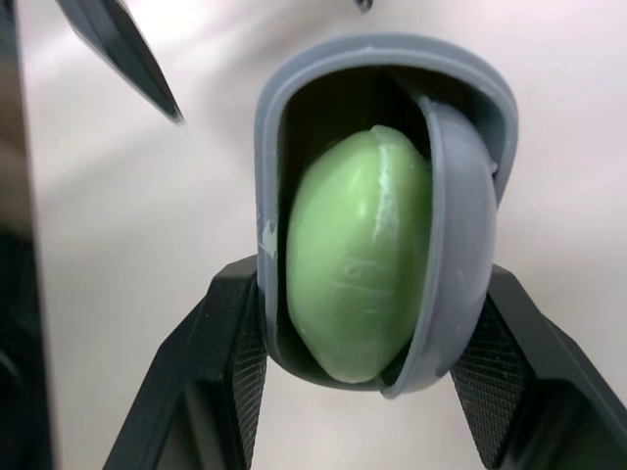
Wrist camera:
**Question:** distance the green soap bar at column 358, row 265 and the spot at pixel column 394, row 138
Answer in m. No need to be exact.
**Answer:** roughly 0.02 meters

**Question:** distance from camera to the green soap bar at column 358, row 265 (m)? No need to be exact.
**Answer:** 0.06 meters.

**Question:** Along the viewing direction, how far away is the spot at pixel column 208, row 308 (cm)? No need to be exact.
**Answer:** That's 6 centimeters.

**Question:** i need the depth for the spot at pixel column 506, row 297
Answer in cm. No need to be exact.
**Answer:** It's roughly 7 centimeters from the lens.

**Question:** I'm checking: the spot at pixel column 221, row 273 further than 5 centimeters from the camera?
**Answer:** Yes

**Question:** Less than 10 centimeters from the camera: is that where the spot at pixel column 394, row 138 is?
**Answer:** Yes

